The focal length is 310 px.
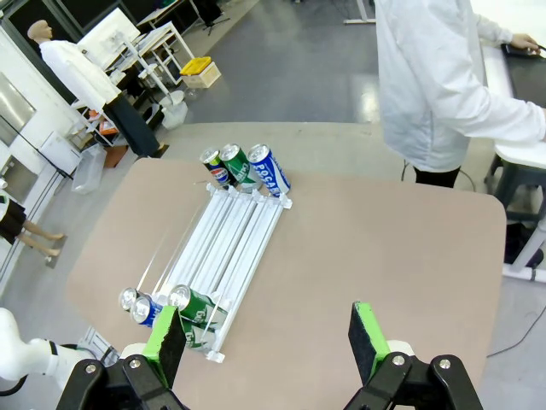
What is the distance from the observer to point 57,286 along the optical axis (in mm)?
2284

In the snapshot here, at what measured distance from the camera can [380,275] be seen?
0.54m

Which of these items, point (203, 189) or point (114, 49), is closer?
point (203, 189)

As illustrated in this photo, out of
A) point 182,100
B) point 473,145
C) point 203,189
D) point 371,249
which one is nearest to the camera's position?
point 371,249

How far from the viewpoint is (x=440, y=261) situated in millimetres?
487

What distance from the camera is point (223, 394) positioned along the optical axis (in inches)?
22.97

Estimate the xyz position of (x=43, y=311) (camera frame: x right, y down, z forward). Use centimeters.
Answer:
(-206.8, 88.5, 223.1)

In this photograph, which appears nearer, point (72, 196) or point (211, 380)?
point (211, 380)

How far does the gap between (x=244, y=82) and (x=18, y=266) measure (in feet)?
12.29

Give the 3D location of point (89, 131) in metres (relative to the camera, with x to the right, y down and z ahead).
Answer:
(-1.984, -0.915, 2.974)

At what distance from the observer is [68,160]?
3.21m

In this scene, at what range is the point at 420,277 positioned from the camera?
49.6cm

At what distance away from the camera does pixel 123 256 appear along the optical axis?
3.013ft

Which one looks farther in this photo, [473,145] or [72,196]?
[72,196]

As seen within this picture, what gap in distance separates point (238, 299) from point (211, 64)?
2.88 meters

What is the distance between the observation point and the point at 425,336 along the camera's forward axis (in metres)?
0.44

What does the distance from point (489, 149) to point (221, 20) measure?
490.6 centimetres

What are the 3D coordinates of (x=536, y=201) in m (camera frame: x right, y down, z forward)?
(1.225, -0.062, 1.043)

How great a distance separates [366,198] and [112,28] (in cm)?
289.2

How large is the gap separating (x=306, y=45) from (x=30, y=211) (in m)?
3.75

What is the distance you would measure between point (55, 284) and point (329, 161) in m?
2.56

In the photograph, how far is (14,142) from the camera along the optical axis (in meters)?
2.76

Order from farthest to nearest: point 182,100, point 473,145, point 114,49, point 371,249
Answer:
point 182,100
point 114,49
point 473,145
point 371,249
